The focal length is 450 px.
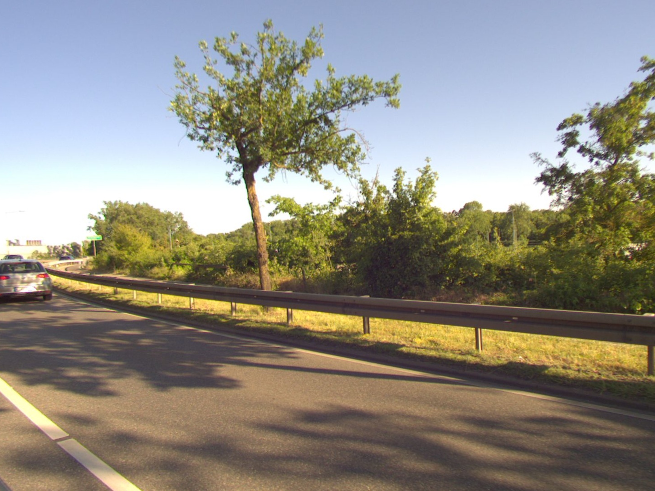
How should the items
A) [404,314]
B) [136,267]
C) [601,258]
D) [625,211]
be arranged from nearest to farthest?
[404,314]
[601,258]
[625,211]
[136,267]

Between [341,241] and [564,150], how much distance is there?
318 inches

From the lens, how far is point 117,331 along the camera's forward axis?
9.84 metres

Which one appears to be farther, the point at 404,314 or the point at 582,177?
the point at 582,177

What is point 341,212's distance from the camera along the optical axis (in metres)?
18.4

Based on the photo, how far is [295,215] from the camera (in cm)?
1627

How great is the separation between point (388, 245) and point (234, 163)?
4348 mm

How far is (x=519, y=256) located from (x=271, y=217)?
29.2ft

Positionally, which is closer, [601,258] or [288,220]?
[601,258]

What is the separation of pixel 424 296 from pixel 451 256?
4.48ft

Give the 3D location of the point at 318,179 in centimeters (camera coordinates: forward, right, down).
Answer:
(1297, -25, -183)

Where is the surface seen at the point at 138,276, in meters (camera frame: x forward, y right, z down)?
(25.23, -10.38, 1.65)

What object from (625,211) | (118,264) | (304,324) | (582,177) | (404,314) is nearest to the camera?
(404,314)

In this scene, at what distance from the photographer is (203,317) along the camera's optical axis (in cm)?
1042

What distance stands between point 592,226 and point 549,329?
10279 millimetres

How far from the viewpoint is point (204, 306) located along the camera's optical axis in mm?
12667

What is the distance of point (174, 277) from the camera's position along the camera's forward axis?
21.5 meters

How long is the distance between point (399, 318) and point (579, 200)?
31.8ft

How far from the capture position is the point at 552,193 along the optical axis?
1598 cm

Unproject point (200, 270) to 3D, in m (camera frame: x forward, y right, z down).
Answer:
(19.53, -5.40, 1.05)

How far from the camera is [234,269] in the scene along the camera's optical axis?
1805 centimetres

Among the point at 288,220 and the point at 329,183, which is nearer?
the point at 329,183

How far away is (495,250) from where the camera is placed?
11.2 meters
